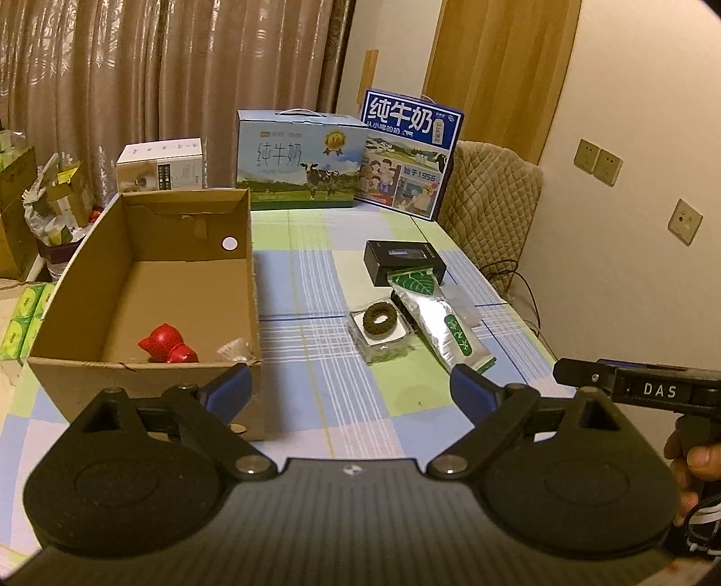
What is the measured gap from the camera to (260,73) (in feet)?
4.11

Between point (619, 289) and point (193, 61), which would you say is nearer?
point (619, 289)

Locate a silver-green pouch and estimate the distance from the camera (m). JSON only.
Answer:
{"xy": [444, 322], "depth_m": 0.447}

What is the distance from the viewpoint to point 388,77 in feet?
2.92

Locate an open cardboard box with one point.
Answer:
(250,288)

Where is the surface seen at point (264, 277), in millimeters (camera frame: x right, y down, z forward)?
(-139, -14, 525)

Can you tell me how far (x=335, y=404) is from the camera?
0.37 metres

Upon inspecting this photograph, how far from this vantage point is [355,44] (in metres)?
1.14

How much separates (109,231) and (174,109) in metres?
1.20

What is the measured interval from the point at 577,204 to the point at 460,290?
617 mm

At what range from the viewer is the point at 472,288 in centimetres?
60.4

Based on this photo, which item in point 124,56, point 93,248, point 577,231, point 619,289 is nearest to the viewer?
point 93,248

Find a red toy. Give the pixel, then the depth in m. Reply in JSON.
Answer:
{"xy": [166, 344], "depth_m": 0.334}

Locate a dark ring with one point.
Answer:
(381, 321)

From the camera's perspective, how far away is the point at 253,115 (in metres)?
0.60

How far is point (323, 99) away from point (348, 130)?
92.8 centimetres

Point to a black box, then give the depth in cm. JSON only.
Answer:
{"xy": [403, 261], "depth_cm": 55.1}

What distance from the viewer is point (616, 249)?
2.406ft

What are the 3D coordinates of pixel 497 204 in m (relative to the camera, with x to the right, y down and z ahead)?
(0.446, -0.250, 0.945)

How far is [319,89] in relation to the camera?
4.467ft

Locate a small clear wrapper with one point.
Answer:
(234,349)

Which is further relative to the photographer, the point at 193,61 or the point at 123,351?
the point at 193,61

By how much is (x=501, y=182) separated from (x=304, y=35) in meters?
1.06
